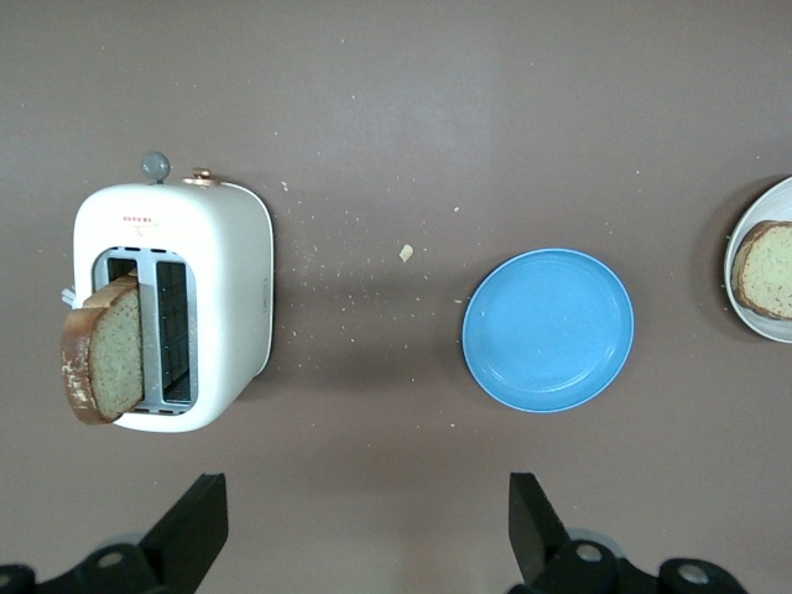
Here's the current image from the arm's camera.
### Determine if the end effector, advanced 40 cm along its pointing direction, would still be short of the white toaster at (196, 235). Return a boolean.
false

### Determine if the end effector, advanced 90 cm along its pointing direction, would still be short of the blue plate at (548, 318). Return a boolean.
false

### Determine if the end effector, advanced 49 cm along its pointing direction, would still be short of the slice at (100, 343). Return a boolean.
false

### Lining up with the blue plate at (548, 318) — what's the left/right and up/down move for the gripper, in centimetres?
Shift 18.5 cm to the right and 0.7 cm up.

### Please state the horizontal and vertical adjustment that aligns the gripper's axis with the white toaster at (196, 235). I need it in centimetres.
That's 15.8 cm to the left and 9.6 cm up.

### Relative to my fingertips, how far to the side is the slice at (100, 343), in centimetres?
Looks like 21.7 cm to the left.

